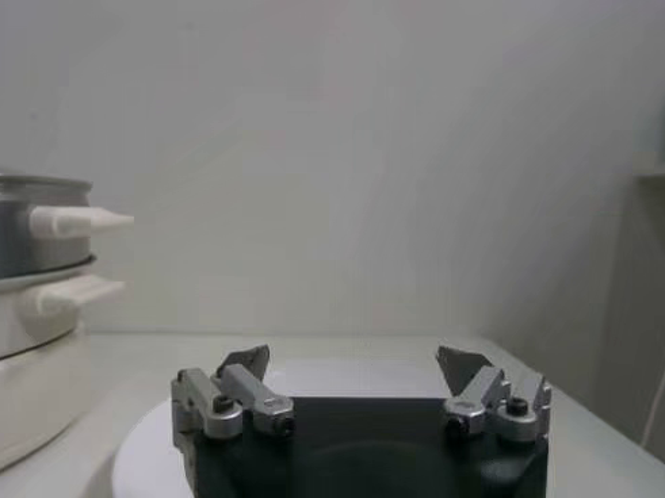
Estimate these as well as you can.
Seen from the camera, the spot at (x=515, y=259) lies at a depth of 29.2in.
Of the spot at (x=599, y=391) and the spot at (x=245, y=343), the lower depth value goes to the spot at (x=245, y=343).
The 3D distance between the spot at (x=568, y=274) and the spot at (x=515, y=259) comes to 4.0in.
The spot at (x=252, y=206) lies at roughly 26.9in from the camera.
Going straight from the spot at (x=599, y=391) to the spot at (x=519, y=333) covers 7.9in.
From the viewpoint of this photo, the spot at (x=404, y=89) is 27.1in away.
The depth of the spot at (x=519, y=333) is 29.8in.
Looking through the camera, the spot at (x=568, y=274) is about 29.7in away.
